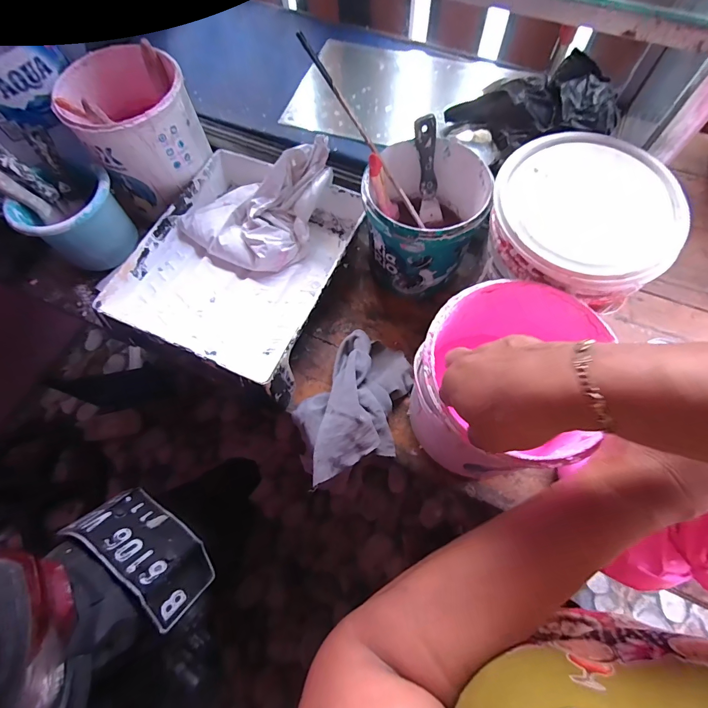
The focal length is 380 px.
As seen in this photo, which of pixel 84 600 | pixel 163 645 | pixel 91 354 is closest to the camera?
pixel 84 600

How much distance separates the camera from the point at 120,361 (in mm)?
1272

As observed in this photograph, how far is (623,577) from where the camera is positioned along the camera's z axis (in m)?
0.383

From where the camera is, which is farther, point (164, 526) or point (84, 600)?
point (164, 526)

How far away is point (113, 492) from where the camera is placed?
1.071 meters

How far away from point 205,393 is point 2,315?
1.953 feet

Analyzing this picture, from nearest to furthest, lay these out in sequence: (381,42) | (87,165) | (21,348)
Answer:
(87,165), (381,42), (21,348)

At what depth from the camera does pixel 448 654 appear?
0.759ft

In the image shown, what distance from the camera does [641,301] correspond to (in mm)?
574

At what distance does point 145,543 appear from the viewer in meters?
0.571

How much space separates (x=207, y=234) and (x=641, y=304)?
2.216 ft

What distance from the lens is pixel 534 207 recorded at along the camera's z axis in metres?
0.376

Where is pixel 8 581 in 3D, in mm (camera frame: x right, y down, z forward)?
(-335, 221, 364)

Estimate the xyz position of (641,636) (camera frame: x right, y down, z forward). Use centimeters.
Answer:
(19.1, 18.7, 24.9)

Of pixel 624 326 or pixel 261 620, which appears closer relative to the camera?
pixel 624 326

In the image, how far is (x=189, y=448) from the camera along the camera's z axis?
1.157 m

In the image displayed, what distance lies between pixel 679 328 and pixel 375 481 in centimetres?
80.9

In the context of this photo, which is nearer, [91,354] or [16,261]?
[16,261]

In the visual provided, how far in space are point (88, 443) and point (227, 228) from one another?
0.878 m

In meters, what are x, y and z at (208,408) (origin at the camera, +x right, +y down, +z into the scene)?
(-0.456, 0.172, 1.178)

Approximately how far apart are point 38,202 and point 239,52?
52.9cm

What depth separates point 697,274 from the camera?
0.577m

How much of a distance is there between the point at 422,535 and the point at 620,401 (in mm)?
1024
